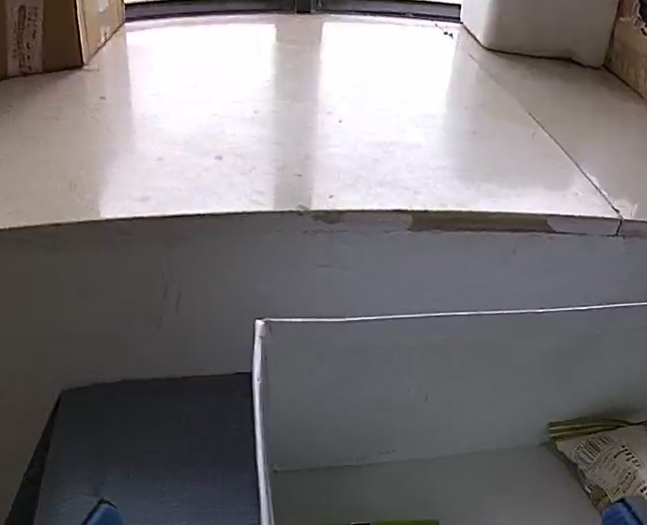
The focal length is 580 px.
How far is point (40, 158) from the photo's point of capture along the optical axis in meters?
0.38

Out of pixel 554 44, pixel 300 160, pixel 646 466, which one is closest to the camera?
pixel 646 466

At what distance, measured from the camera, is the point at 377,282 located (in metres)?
0.35

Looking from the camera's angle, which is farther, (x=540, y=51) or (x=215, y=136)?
(x=540, y=51)

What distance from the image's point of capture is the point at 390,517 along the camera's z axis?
299 mm

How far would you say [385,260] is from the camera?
0.34 meters

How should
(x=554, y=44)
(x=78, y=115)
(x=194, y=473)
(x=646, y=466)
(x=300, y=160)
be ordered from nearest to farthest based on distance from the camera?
(x=646, y=466)
(x=194, y=473)
(x=300, y=160)
(x=78, y=115)
(x=554, y=44)

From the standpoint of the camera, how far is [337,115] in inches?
17.14

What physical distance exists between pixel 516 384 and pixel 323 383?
4.21 inches

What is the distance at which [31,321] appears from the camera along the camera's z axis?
1.110ft

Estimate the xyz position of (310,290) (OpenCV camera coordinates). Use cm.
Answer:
(-0.8, 1.7, 34.6)

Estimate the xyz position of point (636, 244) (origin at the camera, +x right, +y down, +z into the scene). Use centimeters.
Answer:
(20.8, -1.7, 34.6)

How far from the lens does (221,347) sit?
0.37 metres

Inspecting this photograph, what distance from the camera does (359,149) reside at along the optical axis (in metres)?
0.39

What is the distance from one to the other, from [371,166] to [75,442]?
26.1cm

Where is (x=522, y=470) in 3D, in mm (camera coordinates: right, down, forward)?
(122, 127, 323)

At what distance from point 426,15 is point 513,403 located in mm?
647

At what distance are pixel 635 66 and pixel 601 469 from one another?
1.631 ft

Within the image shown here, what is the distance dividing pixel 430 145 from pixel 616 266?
0.508ft

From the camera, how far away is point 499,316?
26.9cm

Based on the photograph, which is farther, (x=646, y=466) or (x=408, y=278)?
(x=408, y=278)

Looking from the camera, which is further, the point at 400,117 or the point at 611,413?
the point at 400,117

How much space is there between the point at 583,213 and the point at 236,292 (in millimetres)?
221
